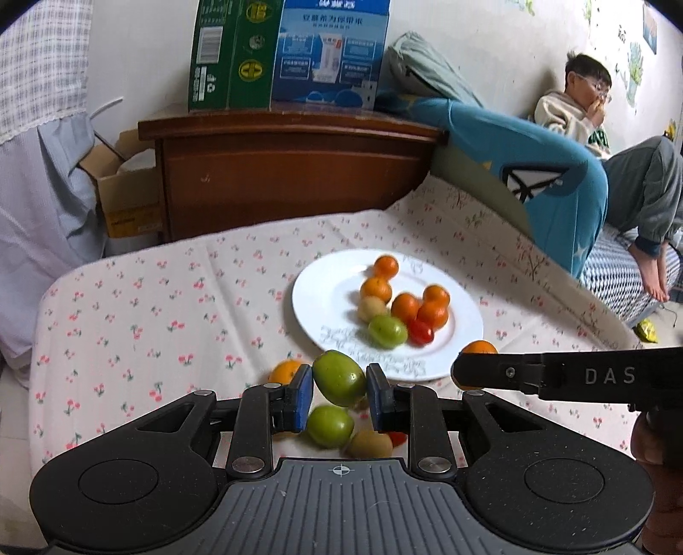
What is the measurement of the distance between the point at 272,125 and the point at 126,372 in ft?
1.150

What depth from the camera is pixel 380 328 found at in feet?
0.932

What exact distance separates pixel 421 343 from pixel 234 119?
0.360m

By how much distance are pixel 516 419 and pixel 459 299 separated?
29.8 cm

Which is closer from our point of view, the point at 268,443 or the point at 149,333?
the point at 268,443

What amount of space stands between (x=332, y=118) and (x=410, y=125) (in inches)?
5.29

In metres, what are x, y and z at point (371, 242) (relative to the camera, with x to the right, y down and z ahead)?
(0.042, -0.077, 0.460)

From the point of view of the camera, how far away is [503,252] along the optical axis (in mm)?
415

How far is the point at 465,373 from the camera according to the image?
0.530ft

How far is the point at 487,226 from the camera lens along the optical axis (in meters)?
0.430

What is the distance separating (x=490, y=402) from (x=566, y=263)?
1.161ft

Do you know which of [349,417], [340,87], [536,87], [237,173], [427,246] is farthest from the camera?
[536,87]

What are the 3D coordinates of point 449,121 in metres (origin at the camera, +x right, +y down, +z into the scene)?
(0.184, -0.299, 0.469)

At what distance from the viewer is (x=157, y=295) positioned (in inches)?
11.94

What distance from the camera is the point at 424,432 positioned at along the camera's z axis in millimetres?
75

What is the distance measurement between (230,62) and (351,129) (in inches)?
8.03

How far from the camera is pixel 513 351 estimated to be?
31.2cm

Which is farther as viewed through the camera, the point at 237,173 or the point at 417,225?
the point at 417,225

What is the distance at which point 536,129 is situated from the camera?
0.338 m

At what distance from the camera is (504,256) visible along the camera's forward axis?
41.4 cm

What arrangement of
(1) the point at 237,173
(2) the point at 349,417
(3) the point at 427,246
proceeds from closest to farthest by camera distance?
(2) the point at 349,417 < (1) the point at 237,173 < (3) the point at 427,246

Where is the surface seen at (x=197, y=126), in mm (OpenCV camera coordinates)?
(-190, -221, 346)
